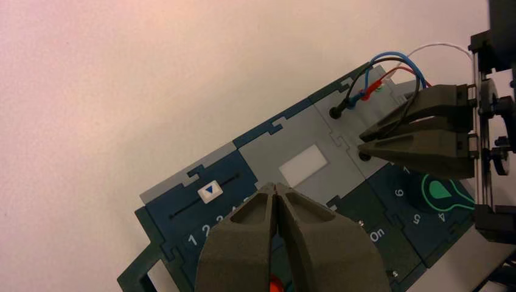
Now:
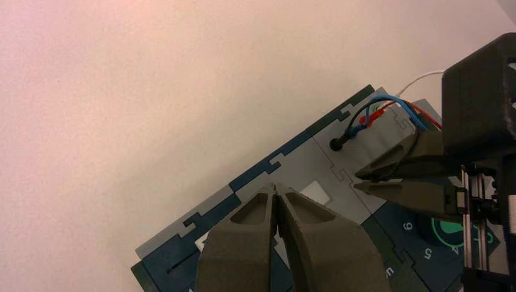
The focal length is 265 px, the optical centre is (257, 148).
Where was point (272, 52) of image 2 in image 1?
[277, 31]
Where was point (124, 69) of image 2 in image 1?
[132, 36]
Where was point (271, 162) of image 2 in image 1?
[273, 124]
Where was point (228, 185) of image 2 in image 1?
[232, 142]
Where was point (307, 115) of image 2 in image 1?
[307, 93]
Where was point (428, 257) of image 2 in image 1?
[417, 222]
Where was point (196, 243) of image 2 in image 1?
[199, 191]
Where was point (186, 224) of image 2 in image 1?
[190, 175]
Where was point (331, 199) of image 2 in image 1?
[328, 162]
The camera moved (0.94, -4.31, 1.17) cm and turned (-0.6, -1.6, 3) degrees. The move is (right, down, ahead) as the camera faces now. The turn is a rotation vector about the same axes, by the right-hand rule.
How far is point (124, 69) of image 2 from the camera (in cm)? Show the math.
Match in image 1: (132, 36)
Lens distortion: small
With the camera's turn undone = (132, 36) rotated by (0.6, 1.6, -3) degrees = (135, 41)
Shift in y = 41 - 69 = -28 px
Pixels from centre = 41 - 148 = -107 px
Depth = (focal length · move down - pixels from centre · move ahead) / shift = (265 · (-4.31) - (-107) · 1.17) / (-28) = (-1142.15 - (-125.19)) / (-28) = -1016.96 / (-28) = 36.3 cm
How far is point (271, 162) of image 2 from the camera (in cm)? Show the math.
Match in image 1: (273, 124)
Lens distortion: small
With the camera's turn undone = (273, 124) rotated by (0.6, 1.6, -3) degrees = (279, 120)
Shift in y = 120 - 162 = -42 px
Pixels from centre = 120 - 148 = -28 px
Depth = (focal length · move down - pixels from centre · move ahead) / shift = (265 · (-4.31) - (-28) · 1.17) / (-42) = (-1142.15 - (-32.76)) / (-42) = -1109.39 / (-42) = 26.4 cm
